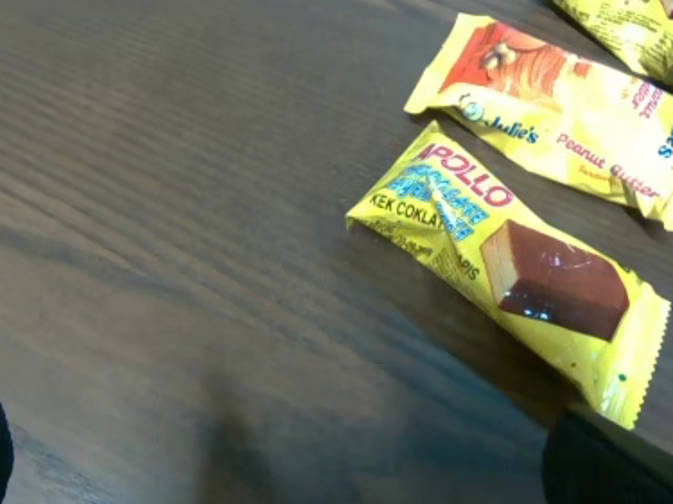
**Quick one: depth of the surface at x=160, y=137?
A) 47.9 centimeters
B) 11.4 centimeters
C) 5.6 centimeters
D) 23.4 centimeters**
D) 23.4 centimeters

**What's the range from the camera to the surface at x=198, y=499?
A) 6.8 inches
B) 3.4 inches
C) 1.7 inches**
A) 6.8 inches

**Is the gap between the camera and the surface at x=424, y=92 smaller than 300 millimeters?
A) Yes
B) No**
A) Yes

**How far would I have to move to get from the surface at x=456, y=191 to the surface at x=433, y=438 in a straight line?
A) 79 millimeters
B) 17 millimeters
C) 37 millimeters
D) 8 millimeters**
A) 79 millimeters

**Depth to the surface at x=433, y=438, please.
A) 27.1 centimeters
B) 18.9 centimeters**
B) 18.9 centimeters

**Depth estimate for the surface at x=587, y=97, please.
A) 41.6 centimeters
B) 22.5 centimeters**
B) 22.5 centimeters

